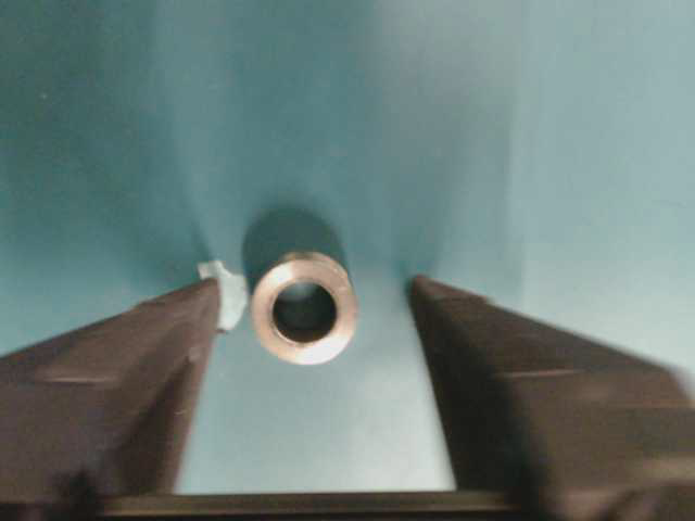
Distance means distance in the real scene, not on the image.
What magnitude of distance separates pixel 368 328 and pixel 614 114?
0.08 meters

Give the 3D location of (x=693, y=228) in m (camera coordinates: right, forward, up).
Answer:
(0.094, 0.180, 0.007)

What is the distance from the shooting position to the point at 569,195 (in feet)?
0.58

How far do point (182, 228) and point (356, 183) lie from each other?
4.4 cm

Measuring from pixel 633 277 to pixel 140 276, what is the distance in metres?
0.13

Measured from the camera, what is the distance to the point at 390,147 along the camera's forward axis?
171 millimetres

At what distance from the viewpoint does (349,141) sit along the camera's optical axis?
170 mm

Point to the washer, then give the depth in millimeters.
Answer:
(304, 306), 177 millimeters

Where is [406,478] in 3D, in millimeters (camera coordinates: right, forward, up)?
(20, 187, -60)

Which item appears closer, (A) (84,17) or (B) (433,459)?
(A) (84,17)

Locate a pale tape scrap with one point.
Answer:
(224, 292)

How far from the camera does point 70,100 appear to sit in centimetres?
16.4

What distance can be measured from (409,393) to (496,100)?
0.258 ft

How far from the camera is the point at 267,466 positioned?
0.604 feet

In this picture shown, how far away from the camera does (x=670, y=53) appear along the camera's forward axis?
0.560 feet

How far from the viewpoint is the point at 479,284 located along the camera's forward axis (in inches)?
7.04

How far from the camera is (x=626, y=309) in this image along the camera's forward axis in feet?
0.60
